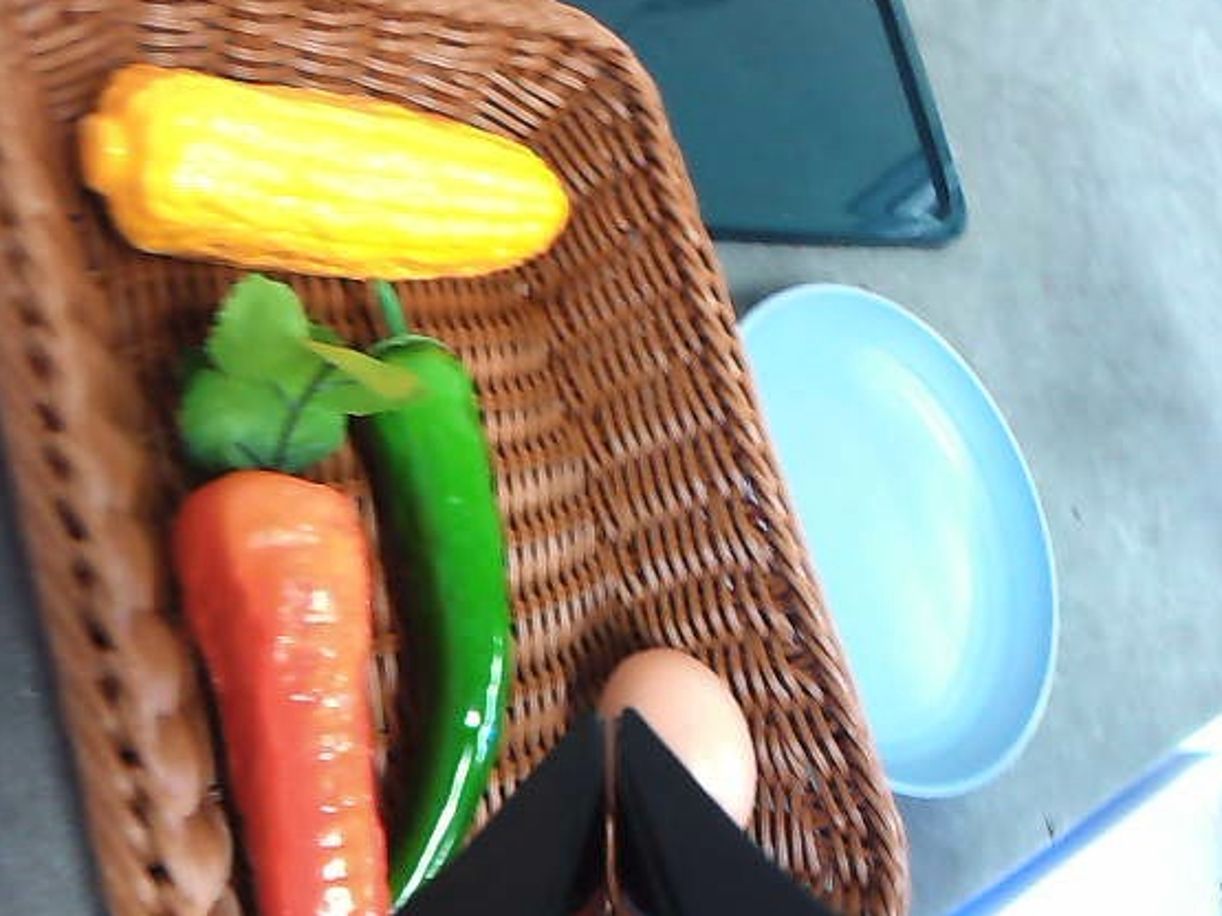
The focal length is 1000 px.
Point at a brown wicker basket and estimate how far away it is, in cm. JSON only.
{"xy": [639, 439], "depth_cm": 31.7}
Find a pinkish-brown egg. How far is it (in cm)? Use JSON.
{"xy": [688, 718], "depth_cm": 27.9}
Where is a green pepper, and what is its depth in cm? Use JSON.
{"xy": [445, 595], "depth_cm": 25.6}
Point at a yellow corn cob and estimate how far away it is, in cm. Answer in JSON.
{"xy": [320, 177], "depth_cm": 24.6}
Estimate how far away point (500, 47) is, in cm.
29.8
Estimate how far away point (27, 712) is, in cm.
22.9
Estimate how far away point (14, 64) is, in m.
0.211
